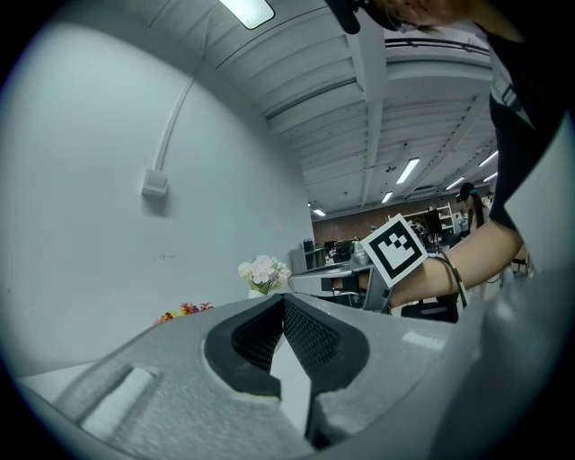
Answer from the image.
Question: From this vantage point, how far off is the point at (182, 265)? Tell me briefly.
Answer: The point at (182, 265) sits about 451 mm away.

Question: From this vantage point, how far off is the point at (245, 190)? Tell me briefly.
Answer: The point at (245, 190) sits about 892 mm away.

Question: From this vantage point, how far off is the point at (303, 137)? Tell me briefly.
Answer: The point at (303, 137) sits about 1862 mm away.

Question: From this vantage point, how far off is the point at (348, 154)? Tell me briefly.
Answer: The point at (348, 154) sits about 2405 mm away.

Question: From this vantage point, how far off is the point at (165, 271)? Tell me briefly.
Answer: The point at (165, 271) sits about 386 mm away.

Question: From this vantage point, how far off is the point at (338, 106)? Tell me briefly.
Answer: The point at (338, 106) sits about 1134 mm away.

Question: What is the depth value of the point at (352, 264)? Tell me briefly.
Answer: 178 mm, roughly.

